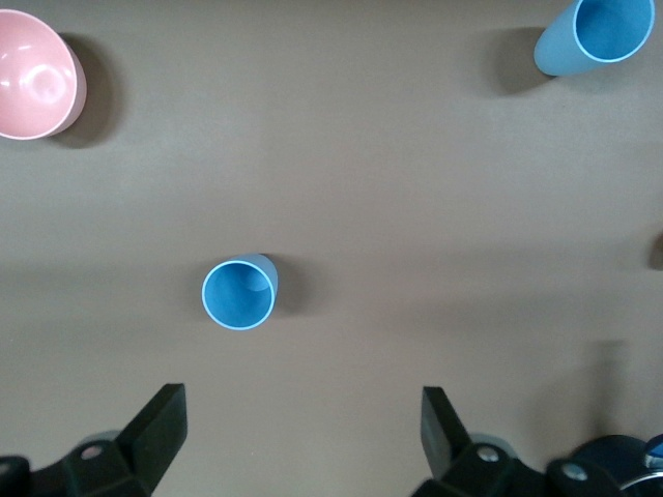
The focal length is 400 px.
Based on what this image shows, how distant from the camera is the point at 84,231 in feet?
1.729

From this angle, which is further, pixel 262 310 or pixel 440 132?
pixel 440 132

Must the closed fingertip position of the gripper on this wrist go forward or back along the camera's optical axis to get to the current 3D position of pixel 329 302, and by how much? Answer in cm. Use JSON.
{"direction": "forward", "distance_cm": 38.2}

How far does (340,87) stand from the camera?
496mm

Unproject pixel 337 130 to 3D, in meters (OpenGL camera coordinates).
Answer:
(0.004, 0.150, -0.505)

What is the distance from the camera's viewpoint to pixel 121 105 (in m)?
0.498

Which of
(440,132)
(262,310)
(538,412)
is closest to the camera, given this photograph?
(262,310)

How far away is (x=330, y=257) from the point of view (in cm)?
53.4

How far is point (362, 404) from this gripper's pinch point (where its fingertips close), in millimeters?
444

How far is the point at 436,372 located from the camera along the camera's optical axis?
1.855 ft

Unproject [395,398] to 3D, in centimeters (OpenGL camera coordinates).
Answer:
(8.7, -21.2, -57.3)

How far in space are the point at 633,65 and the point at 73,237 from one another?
750 millimetres

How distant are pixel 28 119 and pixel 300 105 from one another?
0.327 metres

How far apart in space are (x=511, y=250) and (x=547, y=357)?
16.8 centimetres

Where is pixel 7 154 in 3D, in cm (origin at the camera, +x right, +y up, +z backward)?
(-41.8, 12.2, -50.9)

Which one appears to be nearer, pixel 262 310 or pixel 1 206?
pixel 262 310

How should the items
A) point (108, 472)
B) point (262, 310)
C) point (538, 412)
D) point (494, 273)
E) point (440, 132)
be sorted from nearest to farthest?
point (108, 472) → point (262, 310) → point (440, 132) → point (494, 273) → point (538, 412)

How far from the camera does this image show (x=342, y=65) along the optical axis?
49.1 centimetres

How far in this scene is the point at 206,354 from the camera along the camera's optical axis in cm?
56.0

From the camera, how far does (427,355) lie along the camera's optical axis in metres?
0.561

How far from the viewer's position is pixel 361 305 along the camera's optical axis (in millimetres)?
547

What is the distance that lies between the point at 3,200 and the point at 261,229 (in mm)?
339

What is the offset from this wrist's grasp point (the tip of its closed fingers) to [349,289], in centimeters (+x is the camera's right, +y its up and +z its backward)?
(3.2, 0.7, -37.9)

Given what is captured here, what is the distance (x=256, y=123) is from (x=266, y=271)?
0.192 meters

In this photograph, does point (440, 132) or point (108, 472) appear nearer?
point (108, 472)

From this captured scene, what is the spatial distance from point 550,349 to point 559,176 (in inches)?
9.44

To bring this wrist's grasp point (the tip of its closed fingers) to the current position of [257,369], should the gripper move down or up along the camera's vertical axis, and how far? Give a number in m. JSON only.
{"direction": "down", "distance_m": 0.108}
